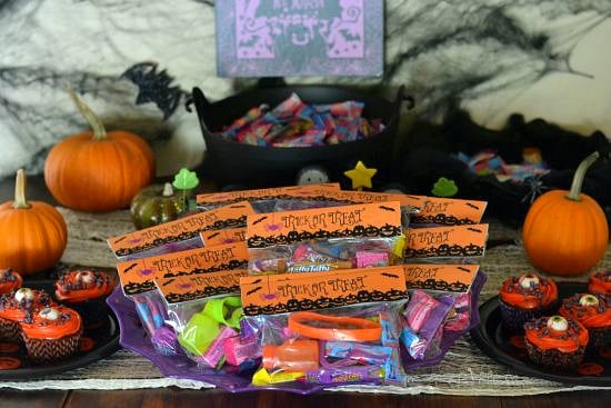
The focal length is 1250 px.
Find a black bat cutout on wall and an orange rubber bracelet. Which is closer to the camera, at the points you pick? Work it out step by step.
Black bat cutout on wall: at (154, 87), depth ≈ 148.8 cm
Orange rubber bracelet: at (337, 329), depth ≈ 102.6 cm
Compare the depths: 102.6 < 148.8
Answer: orange rubber bracelet
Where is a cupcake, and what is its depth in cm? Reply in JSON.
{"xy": [556, 342], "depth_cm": 104.4}
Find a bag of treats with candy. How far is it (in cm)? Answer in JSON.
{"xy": [419, 207], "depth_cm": 114.6}
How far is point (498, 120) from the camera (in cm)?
147.5
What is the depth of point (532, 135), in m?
1.440
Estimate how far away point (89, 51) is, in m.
1.483
